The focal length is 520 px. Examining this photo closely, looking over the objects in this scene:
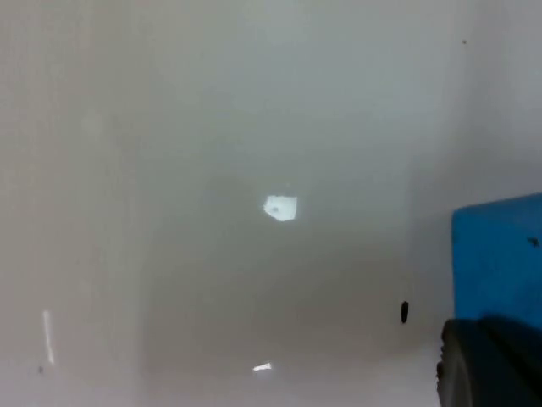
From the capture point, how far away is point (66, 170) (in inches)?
4.22

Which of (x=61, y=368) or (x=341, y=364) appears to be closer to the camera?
(x=61, y=368)

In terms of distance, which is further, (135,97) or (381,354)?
(381,354)

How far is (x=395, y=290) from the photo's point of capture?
0.447 feet

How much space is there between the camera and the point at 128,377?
0.117 meters

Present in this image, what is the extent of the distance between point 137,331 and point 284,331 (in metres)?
0.035

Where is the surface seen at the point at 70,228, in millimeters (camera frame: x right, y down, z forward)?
(-42, 3, 109)

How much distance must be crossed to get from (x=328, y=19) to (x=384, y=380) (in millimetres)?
92

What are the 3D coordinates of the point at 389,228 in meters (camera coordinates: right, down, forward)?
(0.030, 0.004, 0.133)

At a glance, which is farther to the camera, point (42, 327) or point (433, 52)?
point (433, 52)

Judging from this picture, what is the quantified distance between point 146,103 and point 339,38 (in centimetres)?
4.7

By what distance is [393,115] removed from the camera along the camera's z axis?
129mm

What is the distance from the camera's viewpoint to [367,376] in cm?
13.7

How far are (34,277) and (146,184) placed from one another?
0.097ft

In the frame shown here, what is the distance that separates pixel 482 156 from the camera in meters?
0.139

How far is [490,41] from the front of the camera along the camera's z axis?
13.6cm

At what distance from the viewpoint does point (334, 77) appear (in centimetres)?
12.3

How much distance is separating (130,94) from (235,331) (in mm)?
58

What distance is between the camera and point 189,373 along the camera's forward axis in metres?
0.121

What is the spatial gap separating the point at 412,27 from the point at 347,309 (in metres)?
0.072

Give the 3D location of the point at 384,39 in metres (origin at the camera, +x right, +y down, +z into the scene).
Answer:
(0.027, -0.042, 0.126)
